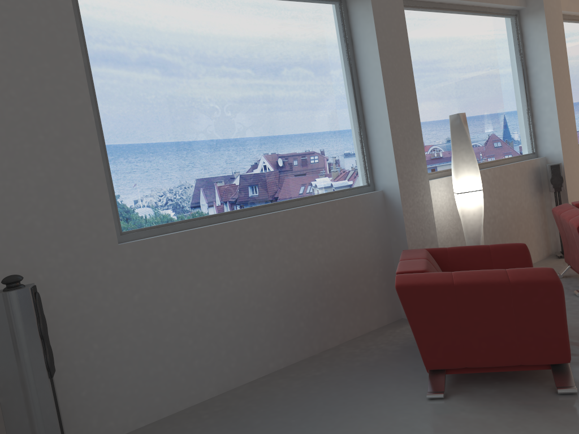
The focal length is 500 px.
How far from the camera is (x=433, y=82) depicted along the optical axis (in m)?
5.20

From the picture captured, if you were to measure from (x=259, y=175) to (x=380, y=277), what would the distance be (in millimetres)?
1462

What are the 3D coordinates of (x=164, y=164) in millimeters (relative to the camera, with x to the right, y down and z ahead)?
(-884, -375, 3555)

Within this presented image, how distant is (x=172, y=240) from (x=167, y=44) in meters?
1.41

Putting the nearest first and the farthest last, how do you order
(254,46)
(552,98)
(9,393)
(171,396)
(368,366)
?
(9,393) < (171,396) < (368,366) < (254,46) < (552,98)

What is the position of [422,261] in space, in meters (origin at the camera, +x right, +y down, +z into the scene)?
(0.90, 0.31, 3.42)

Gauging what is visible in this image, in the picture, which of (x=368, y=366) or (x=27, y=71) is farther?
(x=368, y=366)

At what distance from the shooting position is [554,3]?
5954 mm

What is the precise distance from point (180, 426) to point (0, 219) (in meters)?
1.66

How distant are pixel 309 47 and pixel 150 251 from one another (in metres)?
2.23

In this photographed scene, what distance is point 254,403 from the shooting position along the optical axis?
3.35m

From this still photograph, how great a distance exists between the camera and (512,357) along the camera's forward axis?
2946 millimetres

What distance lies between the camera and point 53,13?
3059 millimetres

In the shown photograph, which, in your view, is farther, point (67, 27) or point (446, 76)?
point (446, 76)

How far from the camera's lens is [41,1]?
3023 mm

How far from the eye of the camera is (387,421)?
9.28 ft

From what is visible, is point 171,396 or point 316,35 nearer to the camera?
point 171,396

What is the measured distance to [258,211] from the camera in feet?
12.9

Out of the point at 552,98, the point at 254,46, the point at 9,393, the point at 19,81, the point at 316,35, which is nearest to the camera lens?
the point at 9,393

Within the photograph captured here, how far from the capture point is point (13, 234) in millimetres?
2900

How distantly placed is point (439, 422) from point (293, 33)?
315cm

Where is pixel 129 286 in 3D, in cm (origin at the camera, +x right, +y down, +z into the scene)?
(-104, 45, 326)

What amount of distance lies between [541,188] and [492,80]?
144cm
